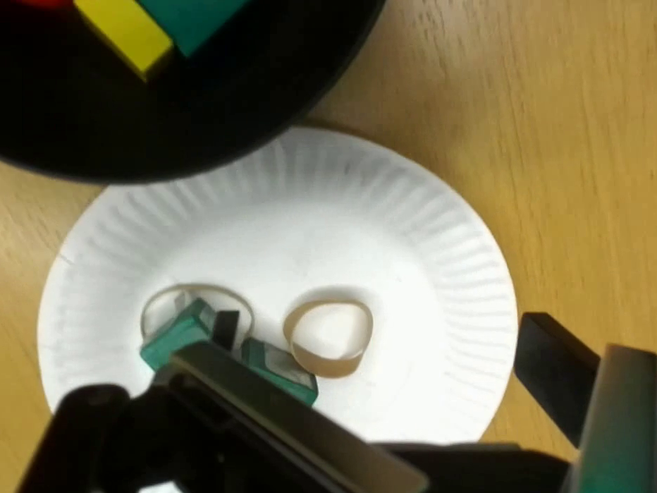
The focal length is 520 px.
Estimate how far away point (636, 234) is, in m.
0.253
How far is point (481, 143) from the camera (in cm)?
23.4
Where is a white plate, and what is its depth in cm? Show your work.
Location: (469, 254)
Edges: (55, 258), (515, 300)
Span in pixels = √((515 - 55)² + (300 - 258)²) = 462 px
Physical span ≈ 21.9 cm
Distance from the camera = focal length · physical span / span in pixels = 520 · 21.9 / 462 = 24.6 cm
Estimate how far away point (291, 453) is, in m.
0.083
